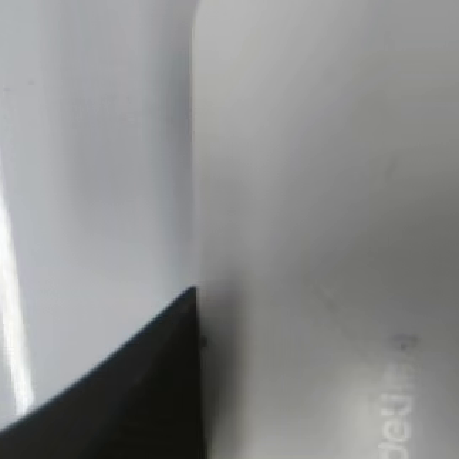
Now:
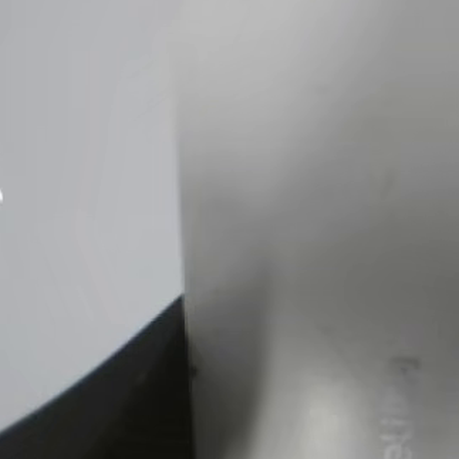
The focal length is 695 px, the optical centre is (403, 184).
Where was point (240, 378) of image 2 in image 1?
moved
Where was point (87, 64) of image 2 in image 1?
out of view
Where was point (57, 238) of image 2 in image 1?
out of view
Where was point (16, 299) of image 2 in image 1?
out of view
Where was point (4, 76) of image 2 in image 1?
out of view
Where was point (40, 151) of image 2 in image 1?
out of view
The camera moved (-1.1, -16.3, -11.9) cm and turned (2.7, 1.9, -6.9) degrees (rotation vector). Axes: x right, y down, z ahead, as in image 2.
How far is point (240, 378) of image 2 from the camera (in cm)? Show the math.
Same point in image 1: it moved, so can't triangulate
Depth by eye ≈ 10.1 cm
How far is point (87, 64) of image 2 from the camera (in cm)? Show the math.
Same point in image 1: out of view, so can't triangulate
Depth by eye ≈ 21.0 cm
